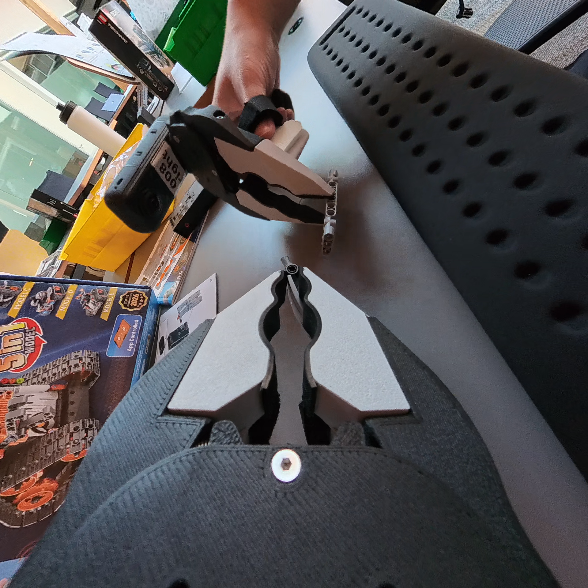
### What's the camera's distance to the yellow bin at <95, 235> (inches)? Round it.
Approx. 20in.

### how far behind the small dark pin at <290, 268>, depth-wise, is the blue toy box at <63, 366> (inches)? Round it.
Approx. 5in.

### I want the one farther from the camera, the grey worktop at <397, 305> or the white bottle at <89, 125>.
The white bottle.

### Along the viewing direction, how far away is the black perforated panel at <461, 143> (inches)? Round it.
Approx. 6in.

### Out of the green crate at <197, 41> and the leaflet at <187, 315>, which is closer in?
The leaflet.

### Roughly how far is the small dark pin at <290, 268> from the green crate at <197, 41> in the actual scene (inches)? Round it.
Approx. 29in.

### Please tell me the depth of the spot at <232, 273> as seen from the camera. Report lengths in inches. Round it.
Approx. 11in.

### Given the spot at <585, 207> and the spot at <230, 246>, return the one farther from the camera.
The spot at <230, 246>.

